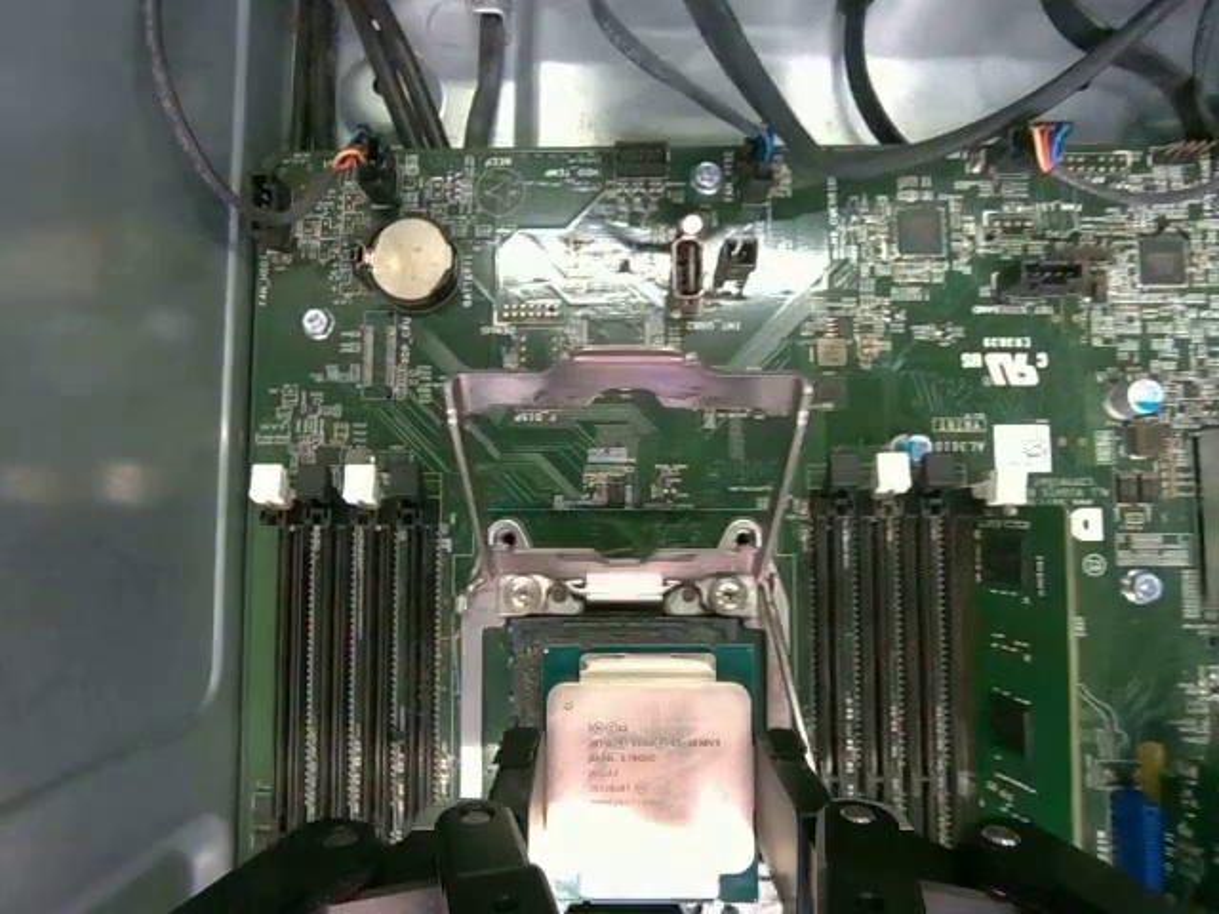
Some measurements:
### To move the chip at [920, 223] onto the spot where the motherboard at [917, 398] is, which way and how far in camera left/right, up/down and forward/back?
0.003 metres left / 0.043 metres down / 0.003 metres back

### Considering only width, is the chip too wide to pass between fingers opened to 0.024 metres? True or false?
False

